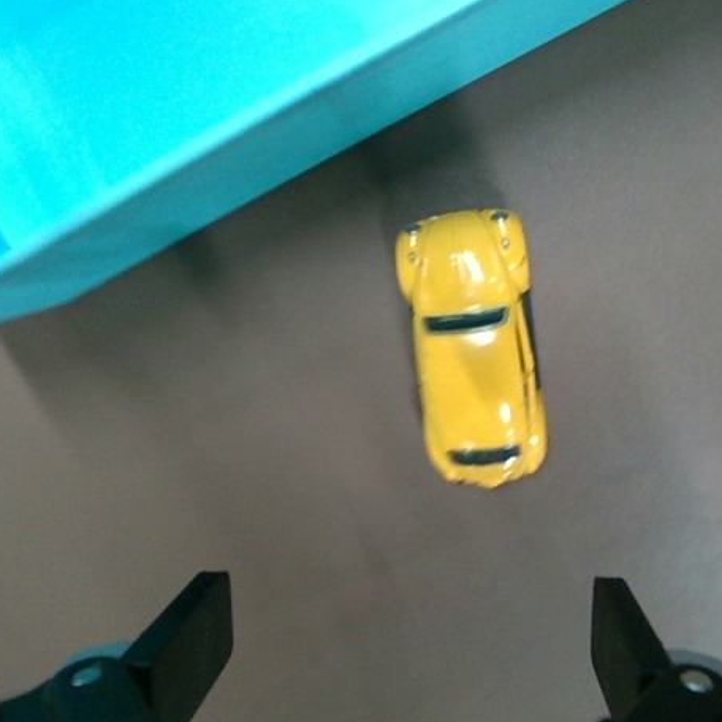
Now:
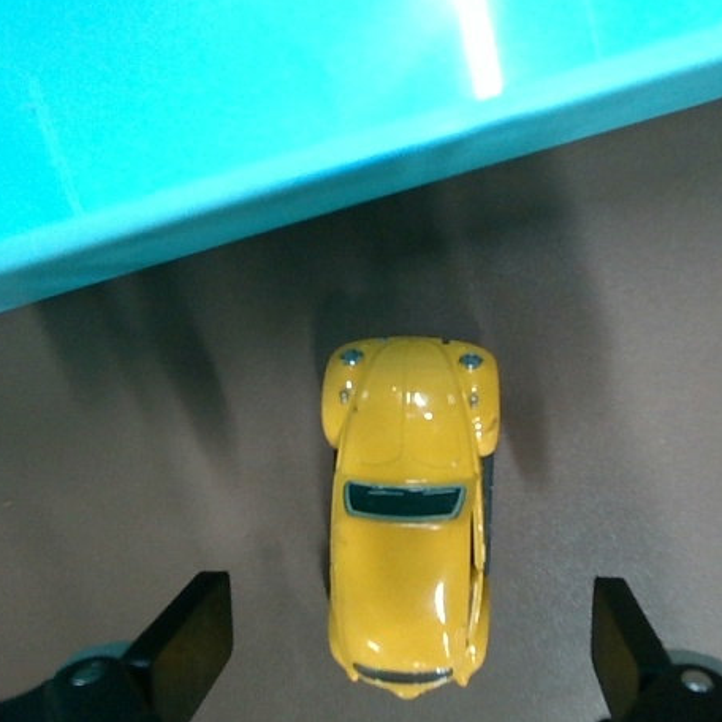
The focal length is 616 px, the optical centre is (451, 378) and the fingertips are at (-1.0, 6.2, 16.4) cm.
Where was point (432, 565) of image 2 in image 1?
[493, 362]
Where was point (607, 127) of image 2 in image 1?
[571, 23]
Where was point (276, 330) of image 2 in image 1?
[353, 229]
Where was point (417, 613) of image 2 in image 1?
[487, 401]
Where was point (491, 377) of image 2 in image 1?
[516, 227]
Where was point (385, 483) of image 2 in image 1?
[450, 312]
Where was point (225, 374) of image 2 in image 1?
[323, 269]
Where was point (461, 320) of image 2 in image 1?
[490, 195]
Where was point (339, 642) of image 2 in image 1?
[435, 436]
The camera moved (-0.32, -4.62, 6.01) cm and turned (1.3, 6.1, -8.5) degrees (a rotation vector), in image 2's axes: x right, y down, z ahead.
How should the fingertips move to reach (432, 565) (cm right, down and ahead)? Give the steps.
In image 1: (493, 362)
Lens distortion: small
Corrected for the turn = (493, 362) rotated by (-1.3, -6.1, 8.5) degrees = (428, 377)
Disparity in y = 377 - 565 = -188 px
Pixels from centre = 377 - 378 = -1 px
Depth = (focal length * move down - pixels from centre * move ahead) / disparity = (616 * (-4.62) - (-1) * 6.01) / (-188) = (-2845.92 - (-6.01)) / (-188) = -2839.91 / (-188) = 15.1 cm
Right of the camera = (x - centre x) * depth / focal length = (432 - 451) * 15.1 / 616 = -0.5 cm
Down from the camera = (y - centre y) * depth / focal length = (565 - 378) * 15.1 / 616 = 4.6 cm
Offset = (right, down, depth) - fingertips = (-0.5, 4.6, 15.1) - (-1.0, 6.2, 16.4) = (0.5, -1.6, -1.3) cm
Between the fingers? maybe
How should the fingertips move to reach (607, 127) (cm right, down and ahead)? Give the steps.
In image 1: (571, 23)
Lens distortion: small
Corrected for the turn = (571, 23) rotated by (-1.3, -6.1, 8.5) degrees = (551, 64)
Disparity in y = 64 - 127 = -63 px
Pixels from centre = 64 - 378 = -314 px
Depth = (focal length * move down - pixels from centre * move ahead) / disparity = (616 * (-4.62) - (-314) * 6.01) / (-63) = (-2845.92 - (-1887.14)) / (-63) = -958.78 / (-63) = 15.2 cm
Right of the camera = (x - centre x) * depth / focal length = (607 - 451) * 15.2 / 616 = 3.8 cm
Down from the camera = (y - centre y) * depth / focal length = (127 - 378) * 15.2 / 616 = -6.2 cm
Offset = (right, down, depth) - fingertips = (3.8, -6.2, 15.2) - (-1.0, 6.2, 16.4) = (4.8, -12.4, -1.2) cm
Between the fingers? no
